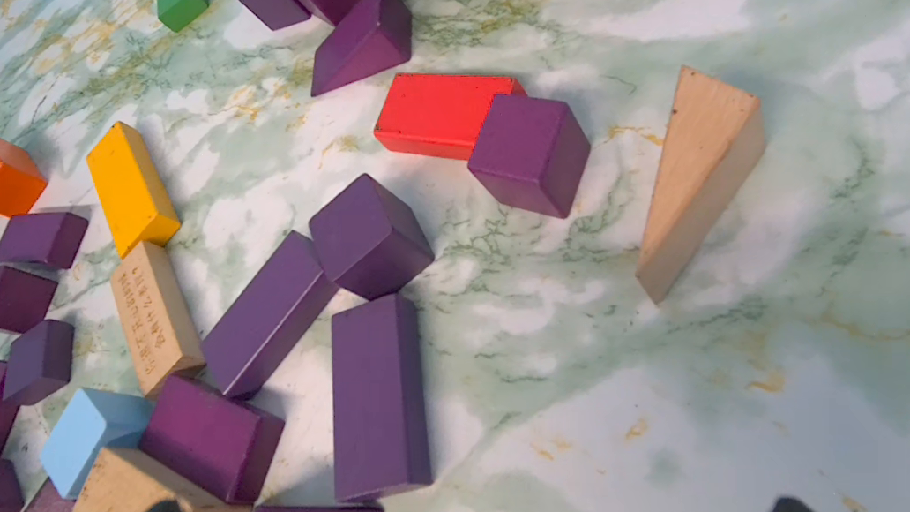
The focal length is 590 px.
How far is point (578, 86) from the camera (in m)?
0.232
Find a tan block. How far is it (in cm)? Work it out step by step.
Location: (159, 330)
Edges: (121, 326), (186, 307)
Size in the image = sqrt((186 - 121)**2 + (326 - 307)**2) = 68 px
Actual size ~ 3.1 cm
Depth = focal length * actual size / size in the image = 590 * 3.1 / 68 = 26.9 cm
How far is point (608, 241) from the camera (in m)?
0.201
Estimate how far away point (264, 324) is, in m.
0.234
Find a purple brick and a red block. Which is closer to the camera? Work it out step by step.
Purple brick: pixel (383, 463), depth ~ 18.9 cm
Red block: pixel (436, 109), depth ~ 23.9 cm
Comparison: 18.9 < 23.9
Answer: purple brick
